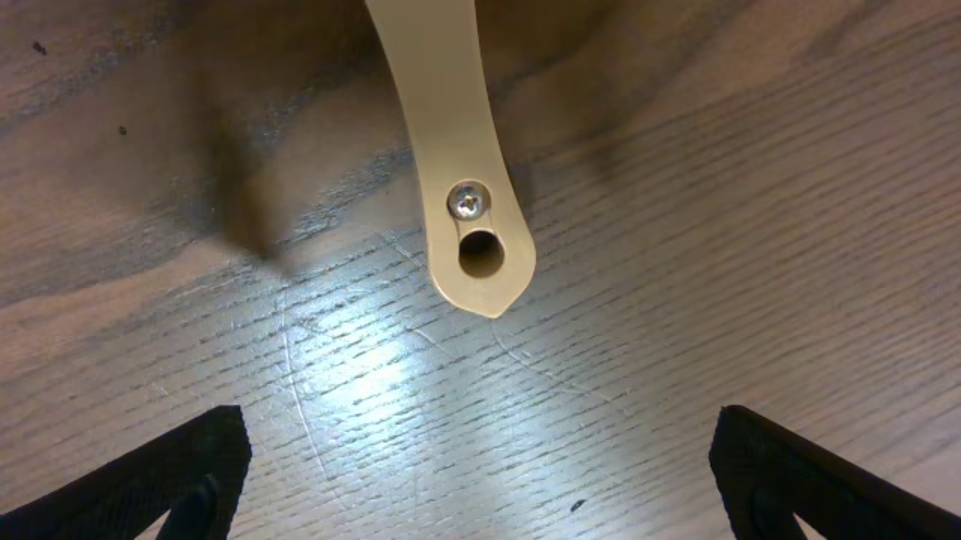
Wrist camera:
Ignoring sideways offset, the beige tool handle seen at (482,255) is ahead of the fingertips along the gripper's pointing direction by 0.03 metres.
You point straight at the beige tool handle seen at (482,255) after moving 0.00 metres to the right and 0.03 metres up.
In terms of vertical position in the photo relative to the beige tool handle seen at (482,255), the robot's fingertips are further down.
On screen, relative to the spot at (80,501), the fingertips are higher.
